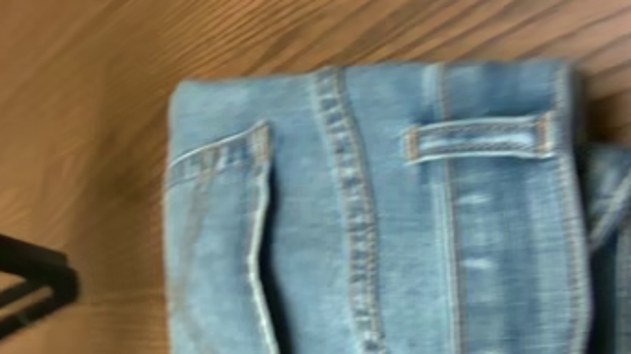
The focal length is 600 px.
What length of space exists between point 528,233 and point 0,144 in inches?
21.52

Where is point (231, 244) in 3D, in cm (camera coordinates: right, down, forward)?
(-3.6, 2.8, 25.1)

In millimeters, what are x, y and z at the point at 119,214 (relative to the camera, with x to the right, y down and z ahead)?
(-145, 27, 425)

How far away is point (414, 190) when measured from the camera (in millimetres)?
204

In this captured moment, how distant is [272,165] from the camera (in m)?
0.24

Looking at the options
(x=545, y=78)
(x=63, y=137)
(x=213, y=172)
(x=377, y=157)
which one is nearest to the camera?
(x=545, y=78)

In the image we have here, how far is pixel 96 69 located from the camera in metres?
0.44

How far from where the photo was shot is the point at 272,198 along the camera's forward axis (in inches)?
9.41

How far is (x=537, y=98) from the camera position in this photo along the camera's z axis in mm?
189

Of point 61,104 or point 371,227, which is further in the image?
point 61,104

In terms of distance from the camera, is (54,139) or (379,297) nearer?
(379,297)

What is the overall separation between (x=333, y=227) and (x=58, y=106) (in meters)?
0.36

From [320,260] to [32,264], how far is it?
13.4 centimetres

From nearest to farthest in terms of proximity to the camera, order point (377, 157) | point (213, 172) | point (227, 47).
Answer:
point (377, 157) → point (213, 172) → point (227, 47)

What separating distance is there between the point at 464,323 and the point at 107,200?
314 mm

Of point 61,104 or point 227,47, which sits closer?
point 227,47

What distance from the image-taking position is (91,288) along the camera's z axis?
0.45m

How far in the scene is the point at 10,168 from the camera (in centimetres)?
56.1

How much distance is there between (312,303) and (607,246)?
0.319 ft

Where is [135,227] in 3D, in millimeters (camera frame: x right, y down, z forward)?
(-128, 36, 410)

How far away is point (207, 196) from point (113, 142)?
0.650 feet

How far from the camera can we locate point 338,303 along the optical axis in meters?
0.22

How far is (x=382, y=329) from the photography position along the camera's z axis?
21.3 cm
